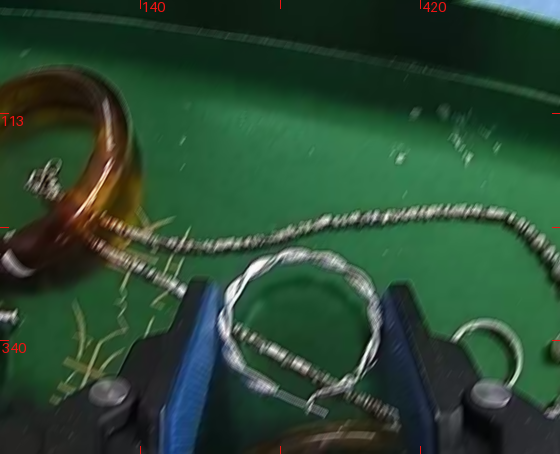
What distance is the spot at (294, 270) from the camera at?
The camera sees the spot at (294, 270) at a depth of 0.139 m.

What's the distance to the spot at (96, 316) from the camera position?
The spot at (96, 316) has a depth from the camera of 0.135 m.

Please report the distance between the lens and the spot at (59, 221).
The spot at (59, 221) appears at a camera distance of 0.134 m.

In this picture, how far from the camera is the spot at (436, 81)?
The distance between the camera and the spot at (436, 81) comes out to 0.162 m.

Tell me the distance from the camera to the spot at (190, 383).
The distance from the camera to the spot at (190, 383) is 0.091 m.

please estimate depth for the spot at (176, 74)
The spot at (176, 74) is at a depth of 0.172 m.

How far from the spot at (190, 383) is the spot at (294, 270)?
The Euclidean distance from the spot at (294, 270) to the spot at (190, 383) measures 0.055 m.

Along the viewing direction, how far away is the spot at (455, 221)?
The camera is separated from the spot at (455, 221) by 0.142 m.

